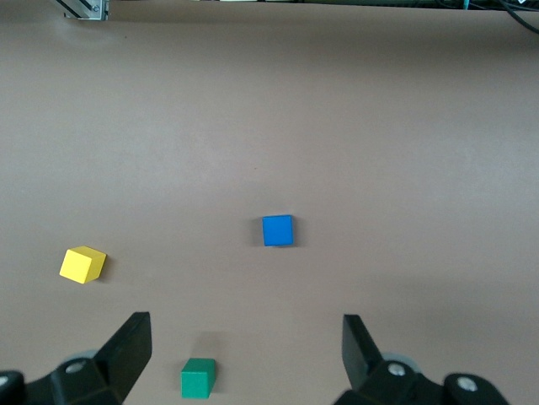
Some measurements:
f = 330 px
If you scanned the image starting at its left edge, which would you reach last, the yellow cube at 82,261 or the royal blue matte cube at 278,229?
the royal blue matte cube
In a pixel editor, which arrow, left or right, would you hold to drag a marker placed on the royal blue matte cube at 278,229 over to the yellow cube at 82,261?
left
